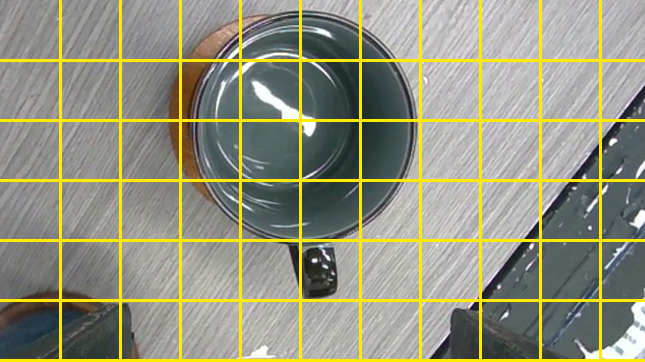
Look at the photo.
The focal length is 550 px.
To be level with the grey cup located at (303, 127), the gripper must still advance 6.4 inches.
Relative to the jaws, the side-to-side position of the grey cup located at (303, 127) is 0.2 inches to the right.
